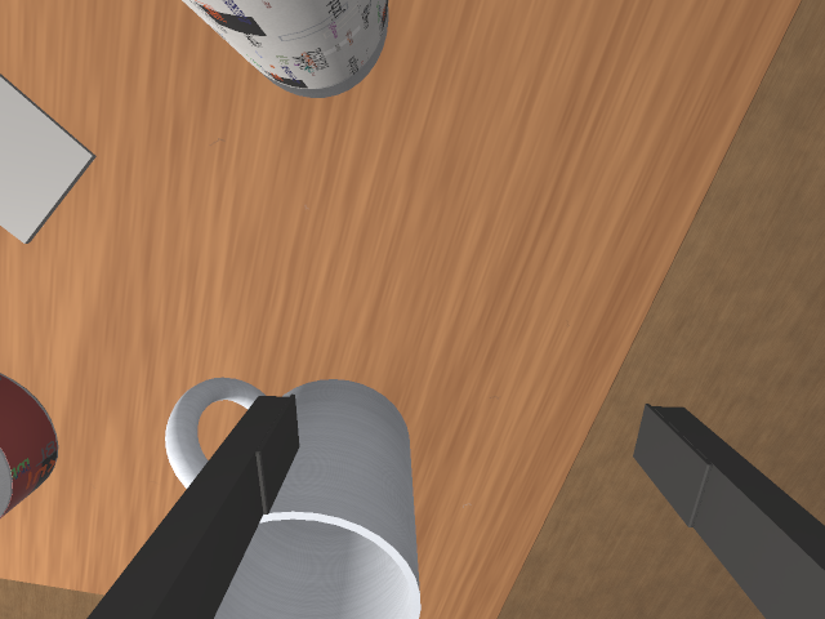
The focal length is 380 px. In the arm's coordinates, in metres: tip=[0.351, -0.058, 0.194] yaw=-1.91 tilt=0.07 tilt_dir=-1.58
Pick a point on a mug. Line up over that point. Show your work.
Mug: at (328, 486)
Where the gripper would land: (430, 312)
Error right in the picture ≈ -0.042 m
Error up in the picture ≈ -0.039 m
Picture right, in the arm's axes = (cos(yaw), sin(yaw)) = (cos(-1.91), sin(-1.91)) = (-0.333, -0.943)
Picture up, in the arm's axes = (-sin(yaw), cos(yaw)) = (0.943, -0.333)
Move = error right × picture right + error up × picture up = -0.042 × (-0.333, -0.943) + (-0.039) × (0.943, -0.333) = (-0.023, 0.053) m
New position = tip + move = (0.351, -0.058) + (-0.023, 0.053) = (0.328, -0.005) m
Distance to move = √((-0.023)² + 0.053²) = 0.058 m
Lined up before the move (within 0.02 m)? 0.058 ≥ 0.02, so no
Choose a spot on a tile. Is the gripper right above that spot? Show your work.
Tile: at (34, 163)
Where the gripper would land: (430, 312)
Error right in the picture ≈ -0.177 m
Error up in the picture ≈ 0.068 m
Picture right, in the arm's axes = (cos(yaw), sin(yaw)) = (cos(-1.91), sin(-1.91)) = (-0.333, -0.943)
Picture up, in the arm's axes = (-sin(yaw), cos(yaw)) = (0.943, -0.333)
Move = error right × picture right + error up × picture up = -0.177 × (-0.333, -0.943) + 0.068 × (0.943, -0.333) = (0.123, 0.144) m
New position = tip + move = (0.351, -0.058) + (0.123, 0.144) = (0.474, 0.086) m
Distance to move = √(0.123² + 0.144²) = 0.189 m
Lined up (within 0.02 m)? 0.189 ≥ 0.02, so no
